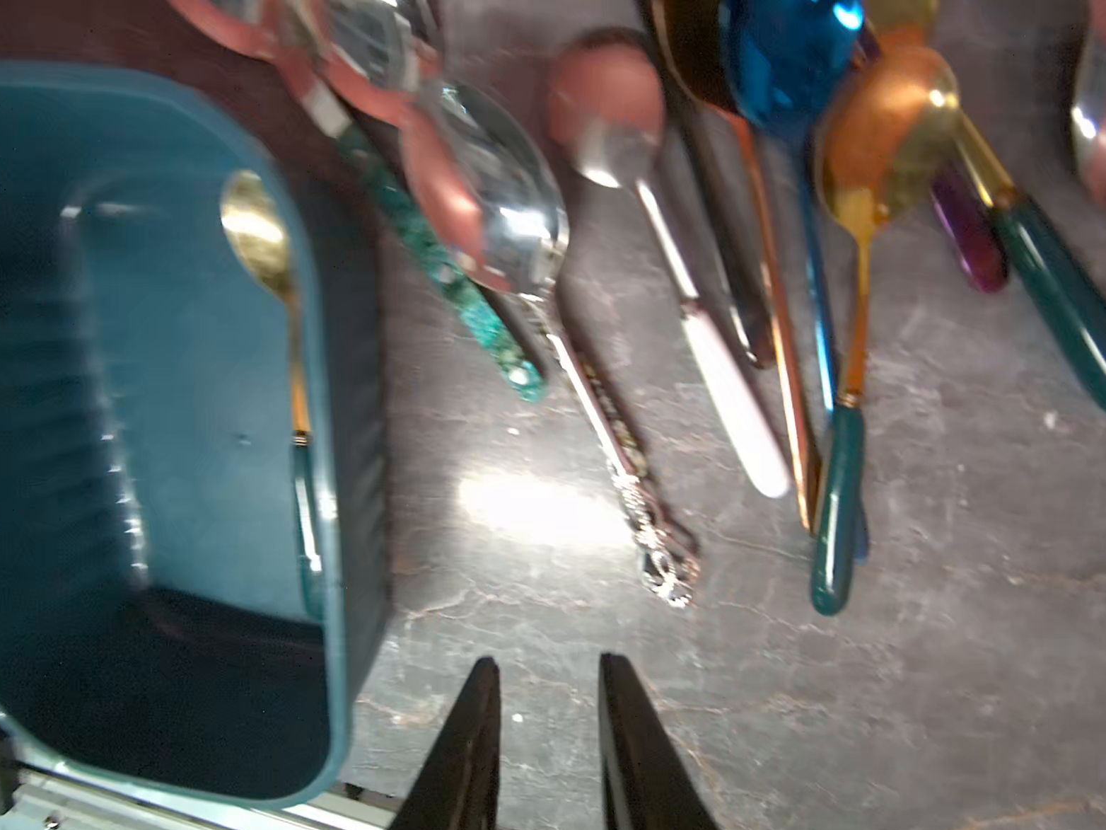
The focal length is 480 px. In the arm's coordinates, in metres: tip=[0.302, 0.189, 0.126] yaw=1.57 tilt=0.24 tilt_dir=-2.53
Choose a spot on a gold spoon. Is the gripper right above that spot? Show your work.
Gold spoon: at (888, 131)
Where the gripper would land: (588, 466)
Error right in the picture: about 0.090 m
Error up in the picture: about 0.115 m
Picture right, in the arm's axes = (cos(yaw), sin(yaw)) = (cos(1.57), sin(1.57)) = (0.001, 1.000)
Picture up, in the arm's axes = (-sin(yaw), cos(yaw)) = (-1.000, 0.001)
Move = error right * picture right + error up * picture up = 0.090 * (0.001, 1.000) + 0.115 * (-1.000, 0.001) = (-0.115, 0.090) m
New position = tip + move = (0.302, 0.189) + (-0.115, 0.090) = (0.187, 0.279) m
Distance to move = sqrt((-0.115)^2 + 0.090^2) = 0.146 m
Lined up (within 0.02 m)? 0.146 >= 0.02, so no
